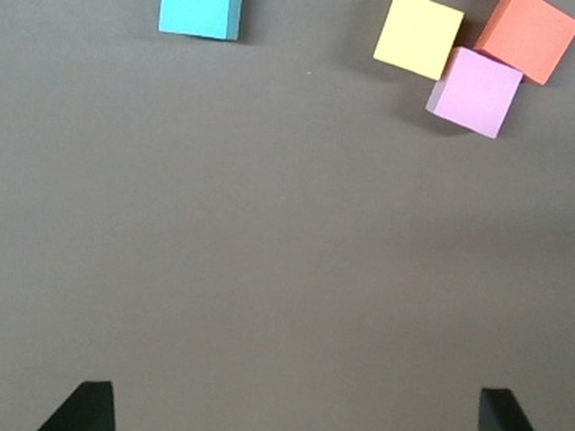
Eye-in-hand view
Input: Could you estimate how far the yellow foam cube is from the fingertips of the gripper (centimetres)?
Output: Approximately 42.3 cm
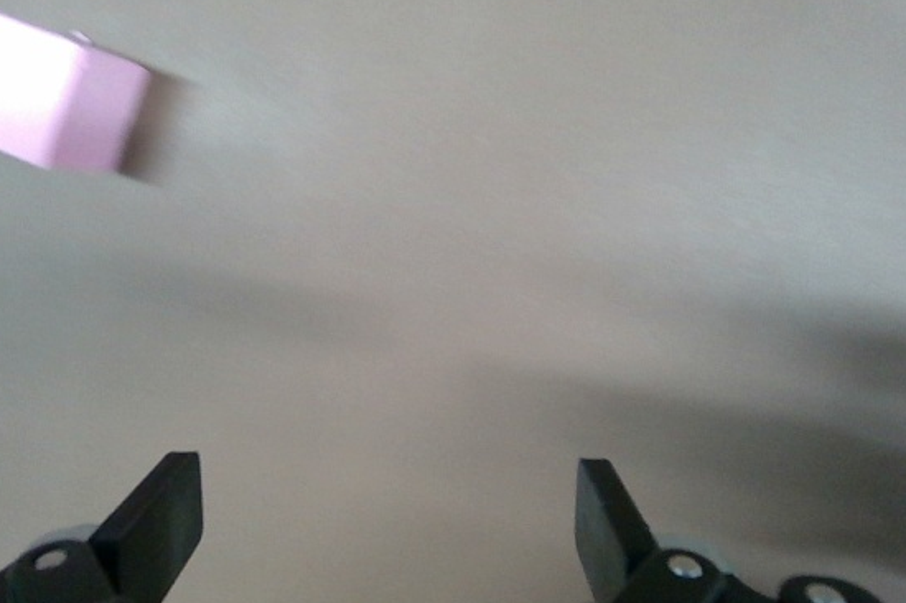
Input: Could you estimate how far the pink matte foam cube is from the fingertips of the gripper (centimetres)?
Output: Approximately 27.0 cm
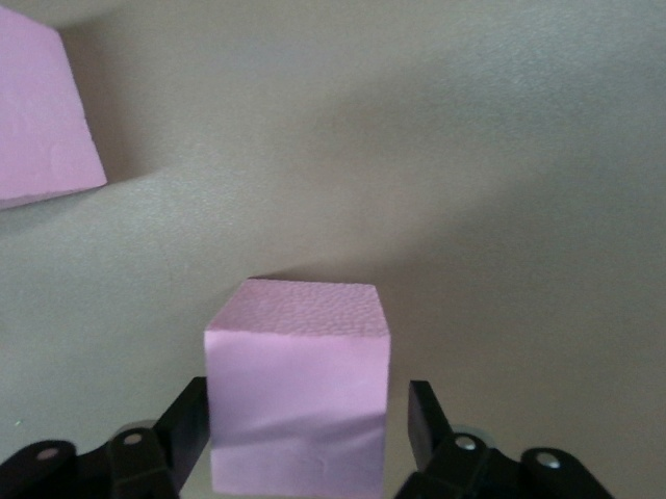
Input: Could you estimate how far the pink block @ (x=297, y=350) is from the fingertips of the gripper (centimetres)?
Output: Approximately 4.7 cm
